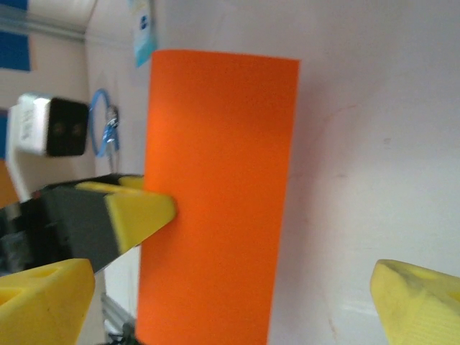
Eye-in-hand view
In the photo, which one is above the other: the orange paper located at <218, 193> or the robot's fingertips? the orange paper located at <218, 193>
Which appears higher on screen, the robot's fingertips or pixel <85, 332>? the robot's fingertips
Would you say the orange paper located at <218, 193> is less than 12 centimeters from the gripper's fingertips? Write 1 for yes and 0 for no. 1
